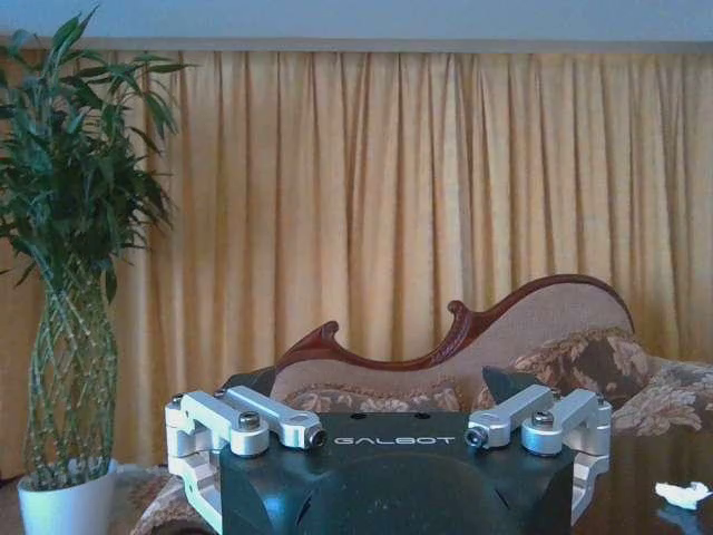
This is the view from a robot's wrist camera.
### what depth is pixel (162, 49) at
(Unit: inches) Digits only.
93.5

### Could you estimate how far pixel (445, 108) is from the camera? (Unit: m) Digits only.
2.480

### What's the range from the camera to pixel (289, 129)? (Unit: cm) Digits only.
245.4

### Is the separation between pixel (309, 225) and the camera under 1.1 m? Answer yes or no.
no

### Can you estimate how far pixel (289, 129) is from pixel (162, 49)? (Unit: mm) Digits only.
805

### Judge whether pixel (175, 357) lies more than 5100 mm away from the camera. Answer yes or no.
no

